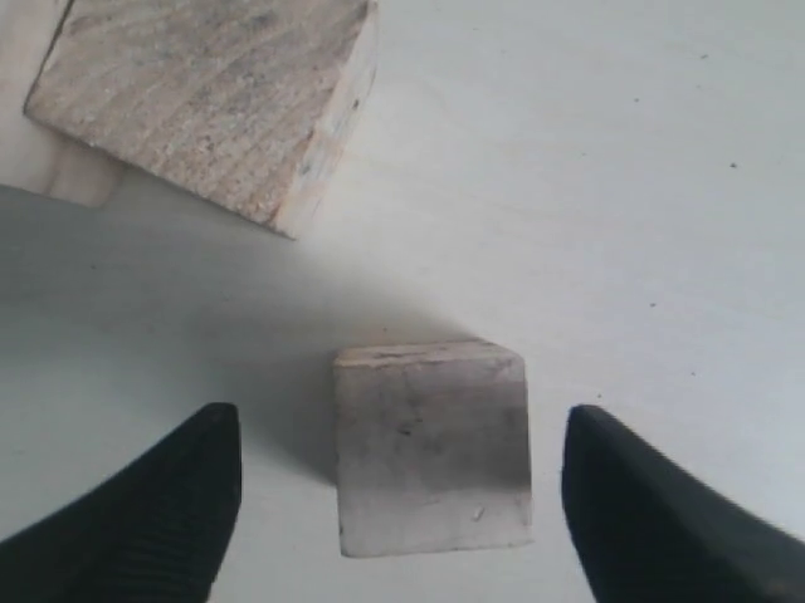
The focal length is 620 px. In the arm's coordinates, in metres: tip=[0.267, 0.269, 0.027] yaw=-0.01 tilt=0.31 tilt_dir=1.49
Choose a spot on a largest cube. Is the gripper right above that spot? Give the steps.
Largest cube: pixel (434, 459)
Spot straight below the gripper: (397, 442)
Offset right in the picture ≈ 0.006 m
Offset up in the picture ≈ -0.001 m
Picture right, in the arm's axes = (cos(yaw), sin(yaw)) = (cos(-0.01), sin(-0.01)) = (1.000, -0.010)
Picture up, in the arm's axes = (-sin(yaw), cos(yaw)) = (0.010, 1.000)
Move = offset right × picture right + offset up × picture up = 0.006 × (1.000, -0.010) + (-0.001) × (0.010, 1.000) = (0.006, -0.001) m
Goal = tip + move = (0.267, 0.269) + (0.006, -0.001) = (0.273, 0.268) m
Distance to move = √(0.006² + (-0.001)²) = 0.006 m
Lined up (within 0.02 m)? 0.006 < 0.02, so yes
